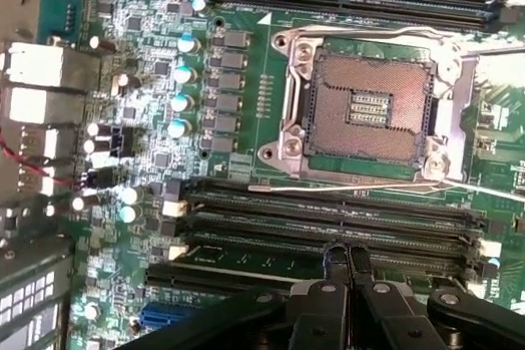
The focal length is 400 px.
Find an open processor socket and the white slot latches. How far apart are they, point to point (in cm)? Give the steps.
Open processor socket: pixel (363, 106), depth ≈ 19.4 cm
White slot latches: pixel (489, 250), depth ≈ 17.8 cm
Gap in the image plane ≈ 8.7 cm
Depth gap = 19.4 - 17.8 = 1.6 cm
Total distance = sqrt(gap in the image plane^2 + depth gap^2) = sqrt(8.7^2 + 1.6^2) = 8.8 cm
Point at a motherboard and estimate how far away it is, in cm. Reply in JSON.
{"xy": [118, 49], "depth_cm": 19.9}
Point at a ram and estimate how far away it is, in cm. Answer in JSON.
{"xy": [269, 263], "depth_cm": 18.7}
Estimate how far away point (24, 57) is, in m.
0.17
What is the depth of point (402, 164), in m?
0.19
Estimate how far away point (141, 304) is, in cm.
20.4
